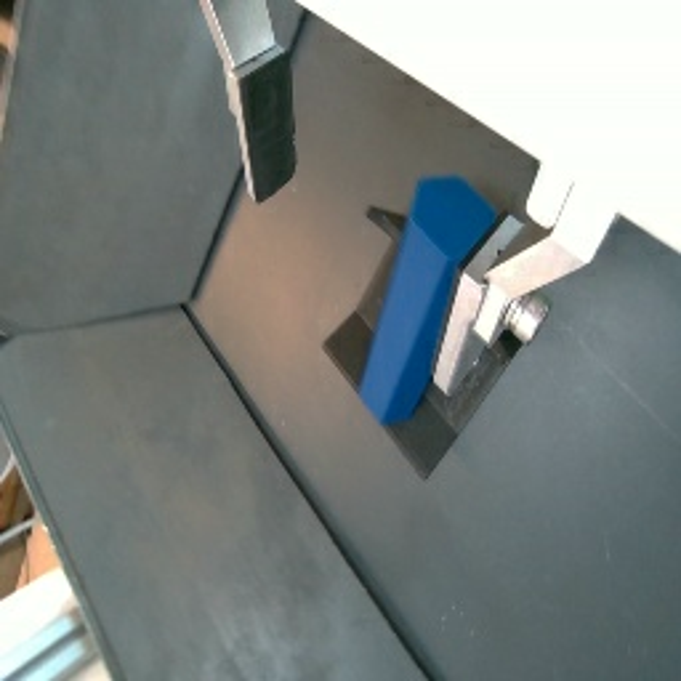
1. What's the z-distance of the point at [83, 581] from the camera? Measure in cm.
39.2
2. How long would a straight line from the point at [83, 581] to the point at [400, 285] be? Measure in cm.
37.0
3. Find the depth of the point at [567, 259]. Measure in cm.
9.4
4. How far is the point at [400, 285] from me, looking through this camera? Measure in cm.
24.3
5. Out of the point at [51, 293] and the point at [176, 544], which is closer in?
point at [176, 544]
